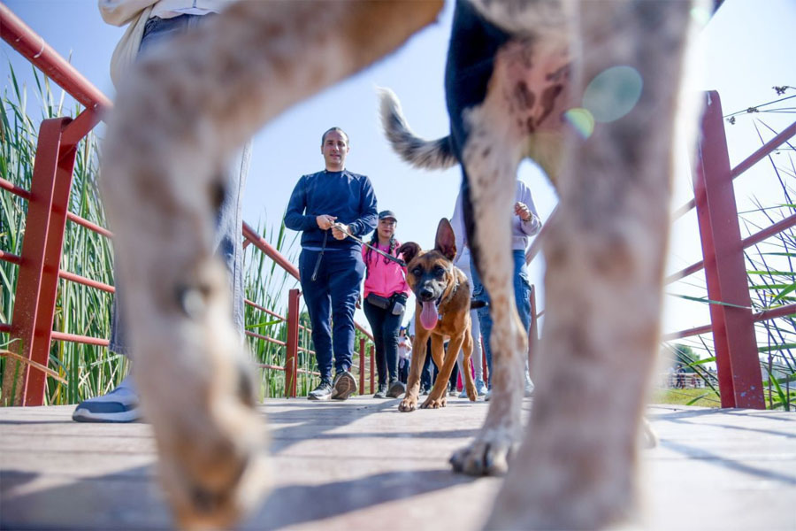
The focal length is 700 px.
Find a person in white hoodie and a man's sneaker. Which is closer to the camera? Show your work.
Person in white hoodie: pixel (522, 281), depth ≈ 396.8 cm
Man's sneaker: pixel (110, 405), depth ≈ 234.7 cm
Compare the depths: 234.7 < 396.8
Answer: man's sneaker
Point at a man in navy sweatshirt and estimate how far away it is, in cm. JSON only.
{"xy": [332, 257], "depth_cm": 409.7}
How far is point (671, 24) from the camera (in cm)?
136.1
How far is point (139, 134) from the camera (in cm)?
128.2
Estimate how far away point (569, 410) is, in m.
1.25
